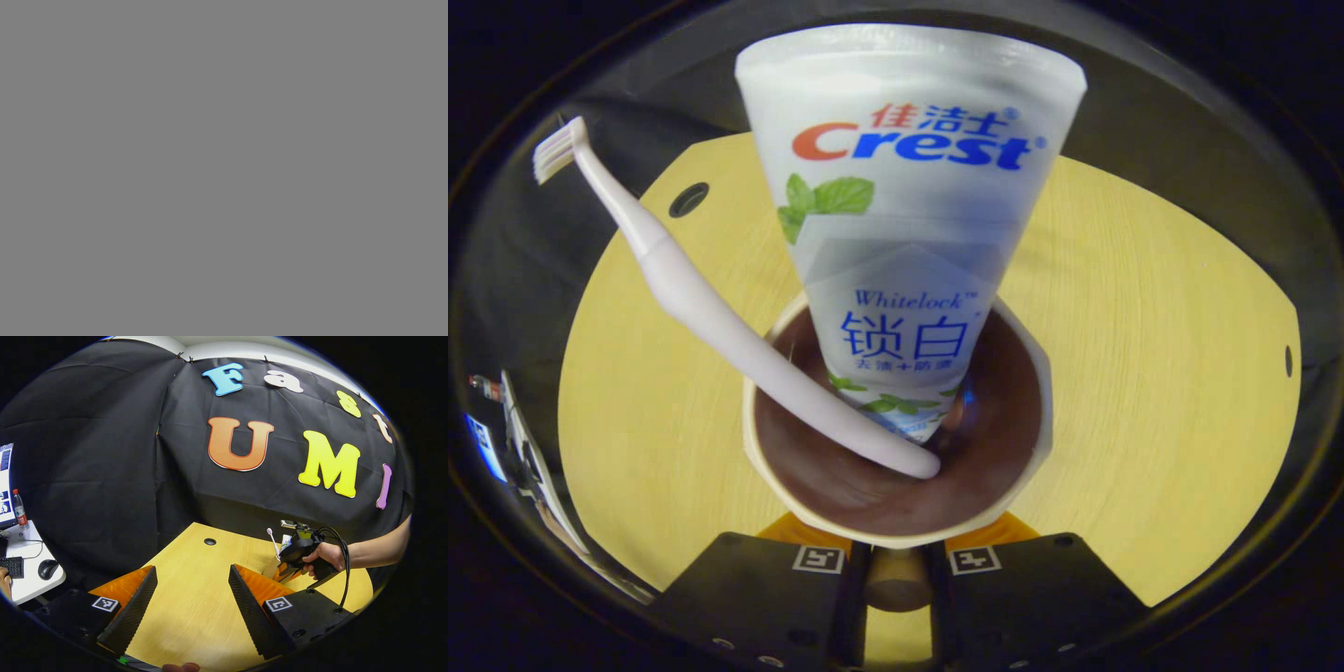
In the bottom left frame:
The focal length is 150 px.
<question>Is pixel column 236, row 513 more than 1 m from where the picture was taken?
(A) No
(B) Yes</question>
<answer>(A)</answer>
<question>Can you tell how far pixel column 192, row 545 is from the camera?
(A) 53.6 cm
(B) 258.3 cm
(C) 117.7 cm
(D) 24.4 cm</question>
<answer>(A)</answer>
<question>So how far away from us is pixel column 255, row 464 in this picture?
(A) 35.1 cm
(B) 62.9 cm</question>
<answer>(B)</answer>
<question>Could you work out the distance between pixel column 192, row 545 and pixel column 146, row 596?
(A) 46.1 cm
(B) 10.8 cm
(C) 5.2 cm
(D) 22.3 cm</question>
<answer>(A)</answer>
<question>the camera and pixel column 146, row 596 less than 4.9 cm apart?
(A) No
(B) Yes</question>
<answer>(A)</answer>
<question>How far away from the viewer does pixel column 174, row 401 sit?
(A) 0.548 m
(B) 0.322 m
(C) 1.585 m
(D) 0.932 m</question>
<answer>(A)</answer>
